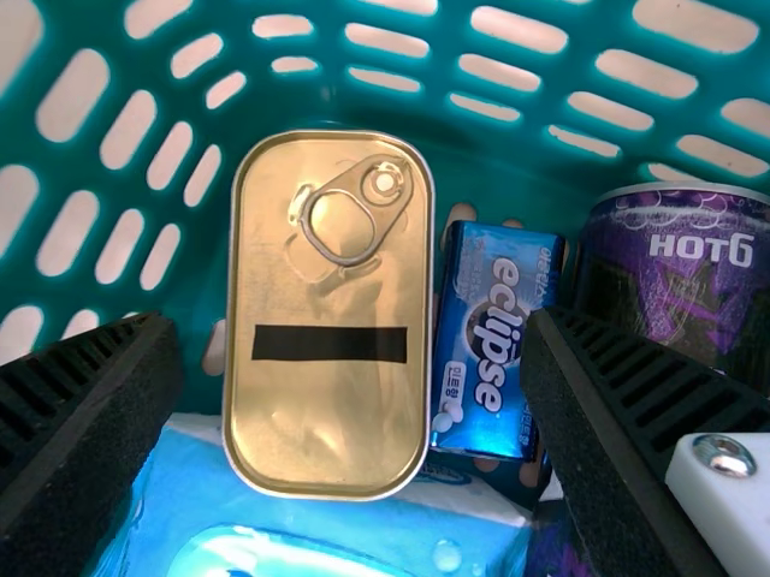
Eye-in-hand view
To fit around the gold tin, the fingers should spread 58 millimetres.
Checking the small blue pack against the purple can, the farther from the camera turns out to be the small blue pack.
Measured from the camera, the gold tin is 129 millimetres away.
